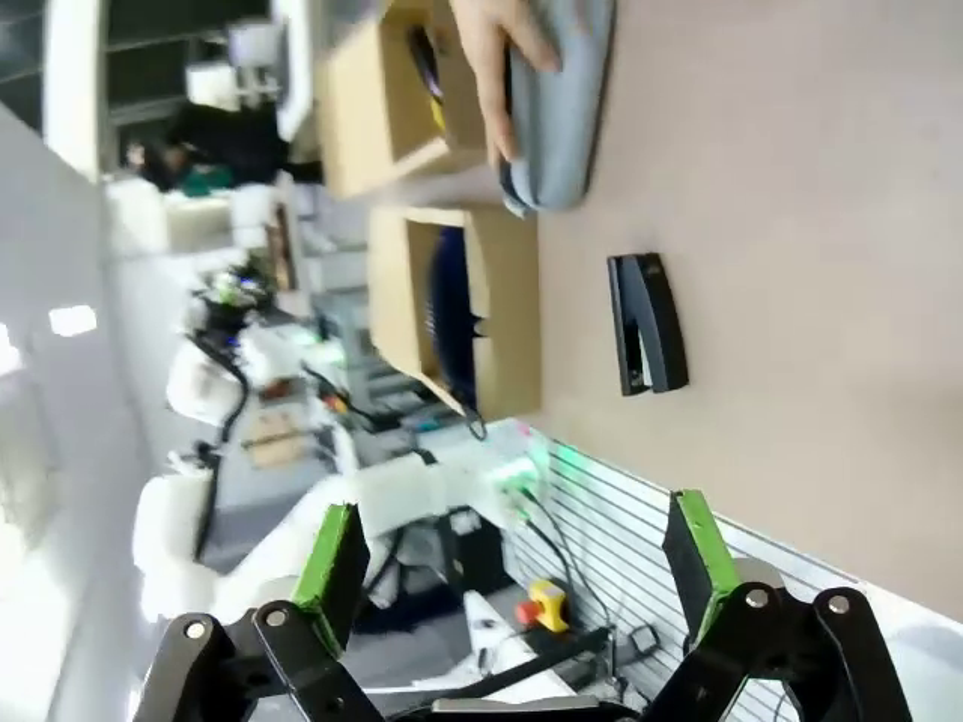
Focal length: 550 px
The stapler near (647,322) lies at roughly 42 centimeters from the camera.
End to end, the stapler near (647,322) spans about 11 centimeters.
